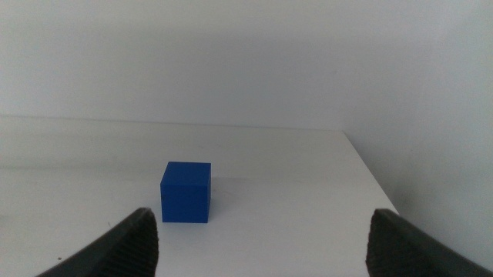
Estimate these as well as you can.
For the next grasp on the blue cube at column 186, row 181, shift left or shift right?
left
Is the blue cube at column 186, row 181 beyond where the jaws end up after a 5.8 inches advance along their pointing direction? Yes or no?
yes
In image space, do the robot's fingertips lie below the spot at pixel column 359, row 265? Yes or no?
no
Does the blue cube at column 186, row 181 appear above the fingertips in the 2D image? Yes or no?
yes
